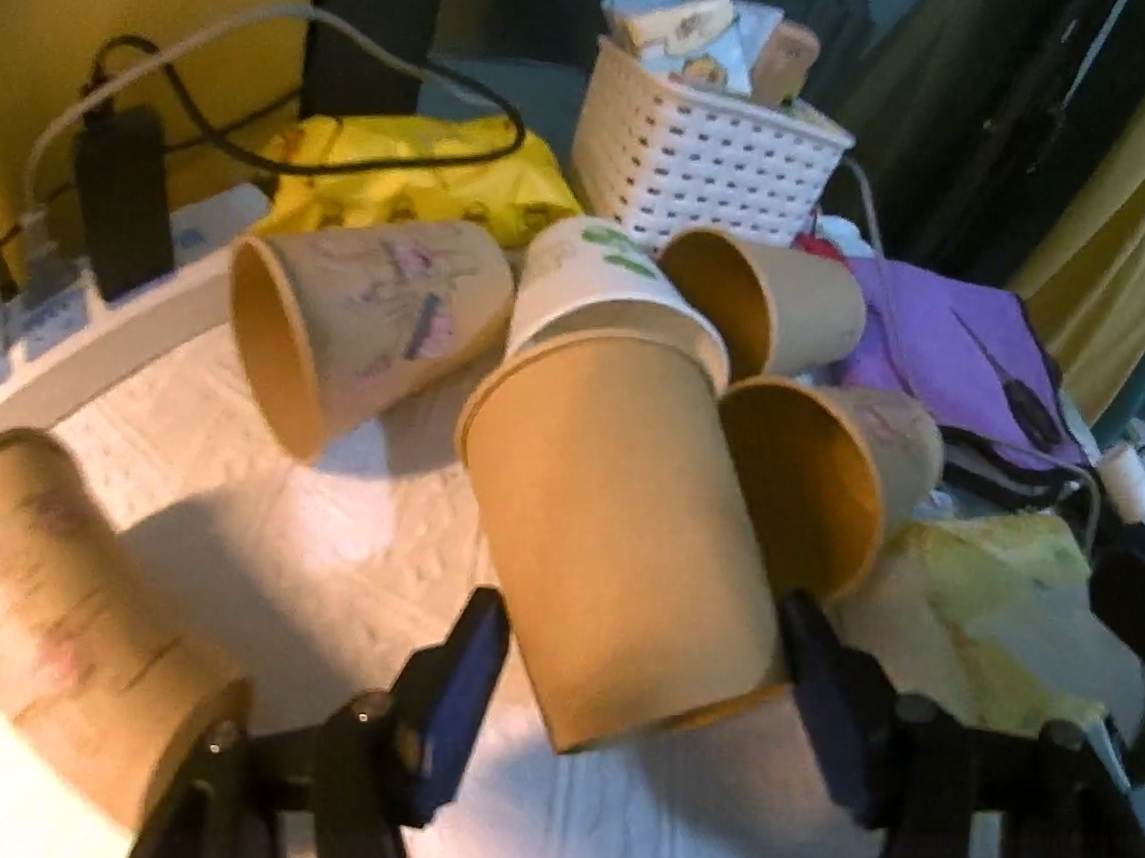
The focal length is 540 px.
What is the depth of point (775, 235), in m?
0.234
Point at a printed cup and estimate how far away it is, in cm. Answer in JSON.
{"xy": [343, 317], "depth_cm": 12.4}
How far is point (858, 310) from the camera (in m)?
0.224
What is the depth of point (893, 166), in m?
0.728
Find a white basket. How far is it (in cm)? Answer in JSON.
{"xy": [669, 157], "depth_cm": 18.6}
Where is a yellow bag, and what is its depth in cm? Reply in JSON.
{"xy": [516, 193], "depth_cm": 19.3}
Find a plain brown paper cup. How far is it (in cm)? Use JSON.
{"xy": [615, 521], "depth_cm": 10.1}
